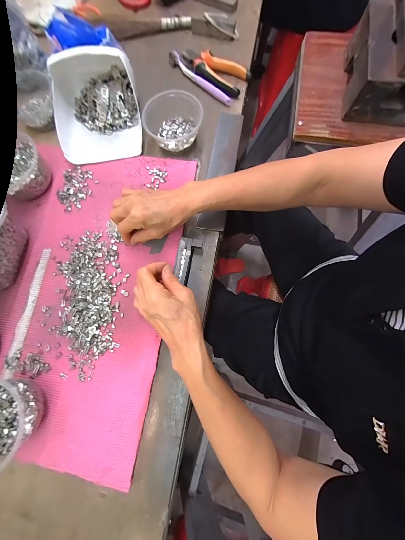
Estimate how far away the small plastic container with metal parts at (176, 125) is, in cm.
38.4
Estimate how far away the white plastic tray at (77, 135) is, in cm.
37.7
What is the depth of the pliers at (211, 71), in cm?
42.7
